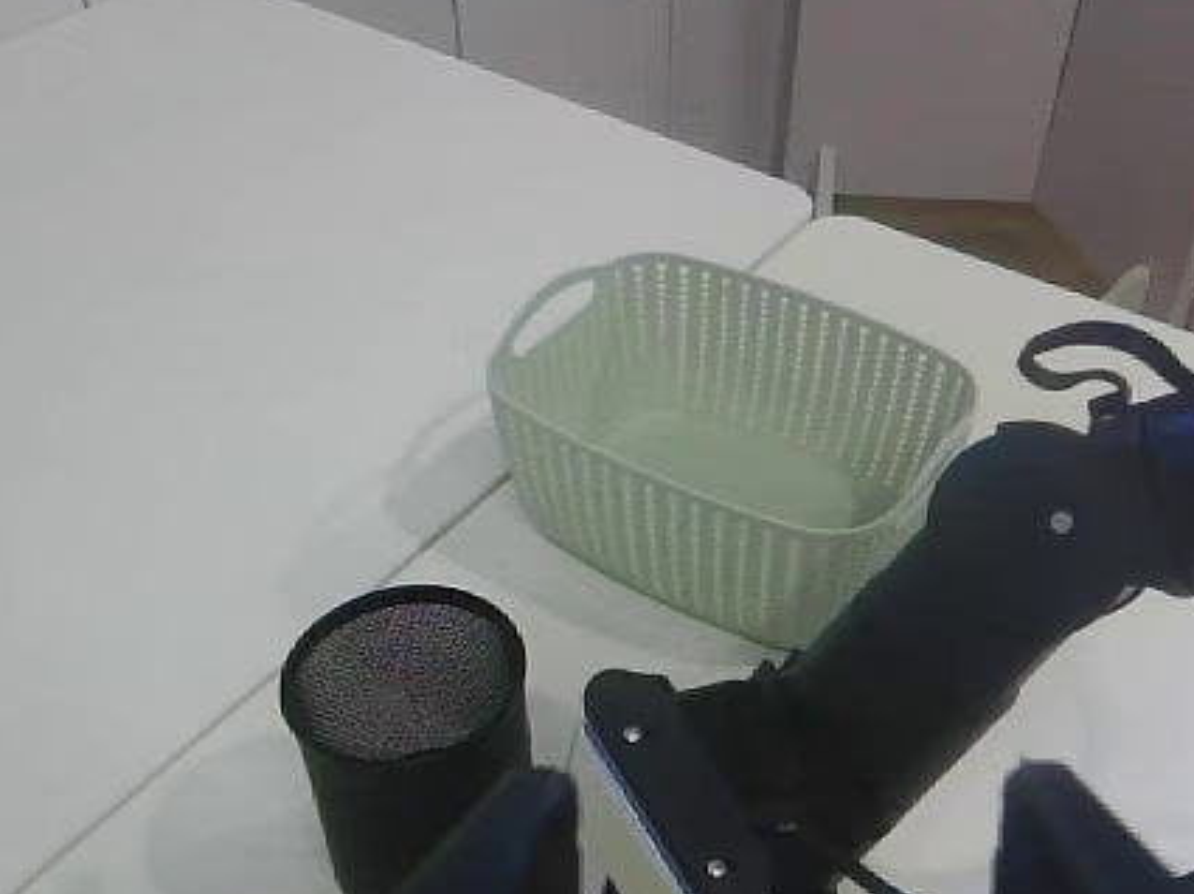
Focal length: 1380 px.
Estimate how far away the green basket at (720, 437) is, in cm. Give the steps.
Actual span ≈ 17.2 cm
Edge pixels: (645, 595), (780, 286)
Span in the image = √((780 − 645)² + (595 − 286)²) = 337 px
Distance from the camera = focal length × actual span ÷ span in the image = 1380 × 17.2 ÷ 337 = 70.4 cm
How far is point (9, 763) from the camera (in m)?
0.57
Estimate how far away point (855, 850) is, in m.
0.43
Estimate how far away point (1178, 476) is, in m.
0.40
